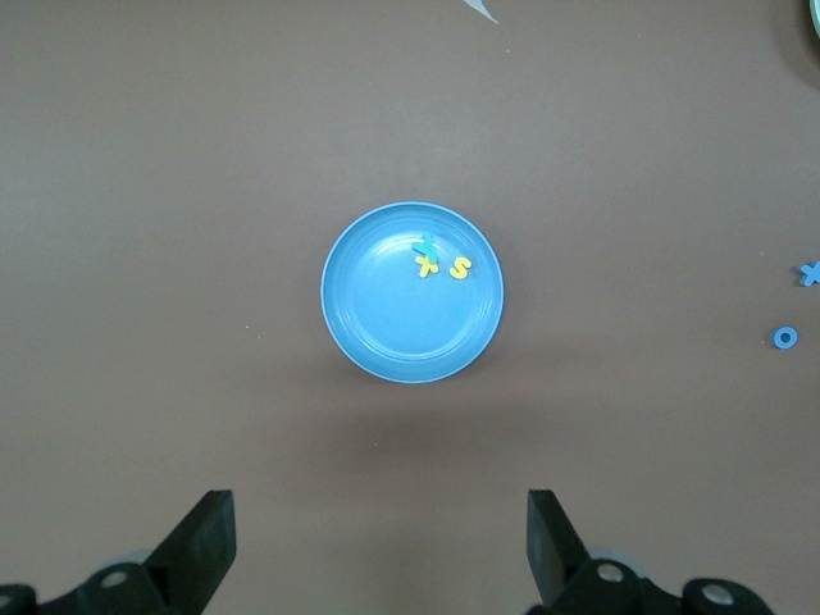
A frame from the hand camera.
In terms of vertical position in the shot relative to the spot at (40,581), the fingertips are further up.
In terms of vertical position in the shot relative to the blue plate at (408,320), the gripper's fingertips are further down.
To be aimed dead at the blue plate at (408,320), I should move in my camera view up.
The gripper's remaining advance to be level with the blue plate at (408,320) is 40 centimetres.
